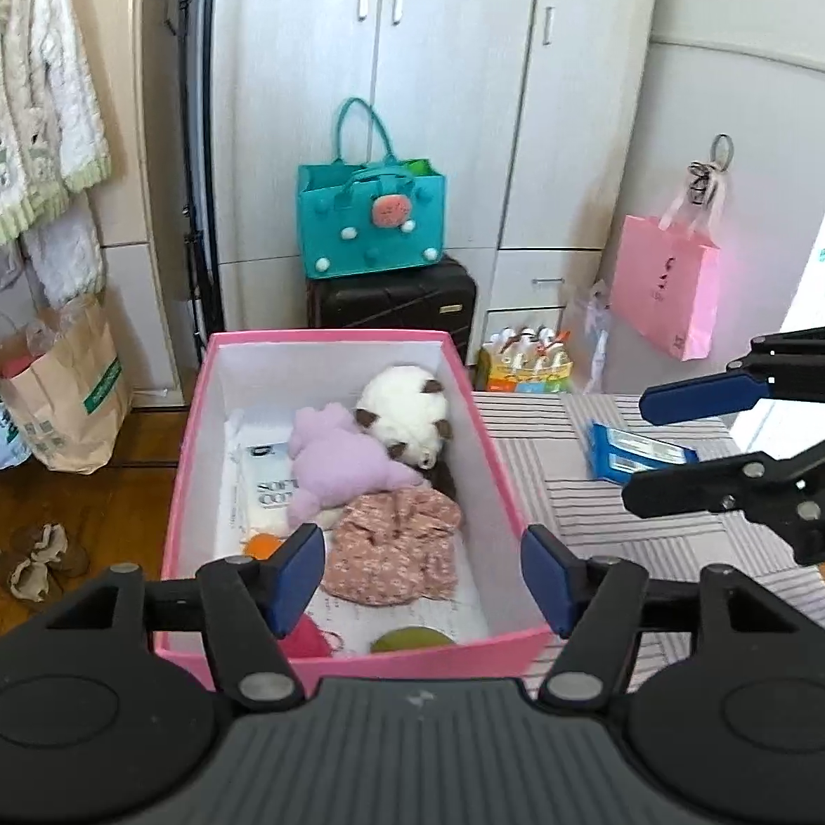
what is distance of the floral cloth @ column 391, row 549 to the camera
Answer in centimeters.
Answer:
The depth of the floral cloth @ column 391, row 549 is 35.1 cm.
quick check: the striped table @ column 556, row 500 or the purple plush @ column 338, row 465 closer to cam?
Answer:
Of the striped table @ column 556, row 500 and the purple plush @ column 338, row 465, the one in front from the camera's view is the purple plush.
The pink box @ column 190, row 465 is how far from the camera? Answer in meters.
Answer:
The estimated depth of the pink box @ column 190, row 465 from the camera is 0.319 m.
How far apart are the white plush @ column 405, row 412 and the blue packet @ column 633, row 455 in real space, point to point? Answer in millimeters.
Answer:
The distance separating the white plush @ column 405, row 412 and the blue packet @ column 633, row 455 is roughly 247 mm.
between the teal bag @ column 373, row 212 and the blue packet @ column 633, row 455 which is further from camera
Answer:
Ranking the teal bag @ column 373, row 212 and the blue packet @ column 633, row 455 by depth, the farther comes out as the teal bag.
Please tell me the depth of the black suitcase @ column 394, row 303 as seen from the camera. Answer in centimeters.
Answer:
The distance from the camera to the black suitcase @ column 394, row 303 is 105.3 cm.
